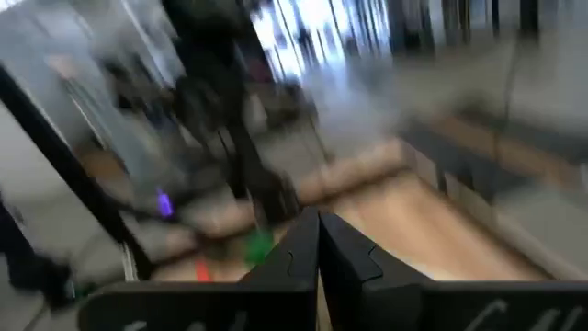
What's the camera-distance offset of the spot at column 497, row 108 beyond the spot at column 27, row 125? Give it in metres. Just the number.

1.776

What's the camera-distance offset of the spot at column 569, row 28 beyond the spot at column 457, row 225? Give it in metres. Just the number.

2.718

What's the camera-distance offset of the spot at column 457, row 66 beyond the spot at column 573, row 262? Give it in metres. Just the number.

2.989

